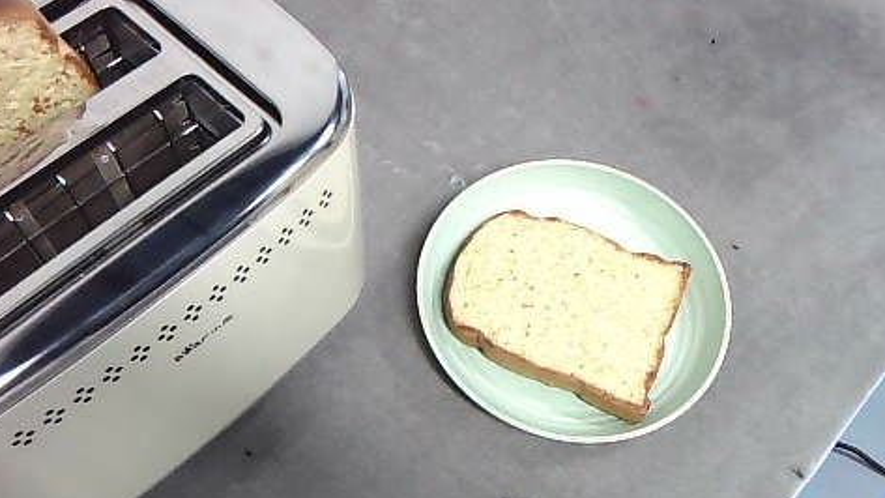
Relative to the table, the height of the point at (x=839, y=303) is 0.0 cm.
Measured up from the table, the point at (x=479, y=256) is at 2.7 cm.
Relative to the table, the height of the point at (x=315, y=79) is 18.4 cm.
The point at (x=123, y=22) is 18.0 cm above the table.
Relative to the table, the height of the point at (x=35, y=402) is 16.7 cm.
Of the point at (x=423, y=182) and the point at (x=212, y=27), the point at (x=212, y=27) is higher.
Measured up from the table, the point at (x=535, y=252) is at 2.8 cm.
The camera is 48.5 cm above the table.
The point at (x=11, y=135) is 17.8 cm above the table.
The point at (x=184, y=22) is 18.2 cm above the table.
